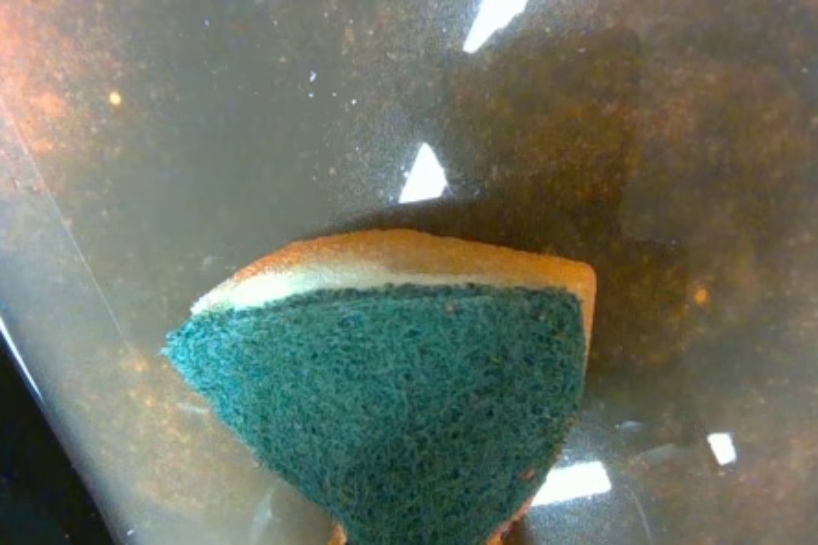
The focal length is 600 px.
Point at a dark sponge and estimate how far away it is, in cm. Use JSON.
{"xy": [392, 390], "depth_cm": 7.3}
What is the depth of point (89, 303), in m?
0.12
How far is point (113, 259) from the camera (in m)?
0.11
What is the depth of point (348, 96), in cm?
9.6
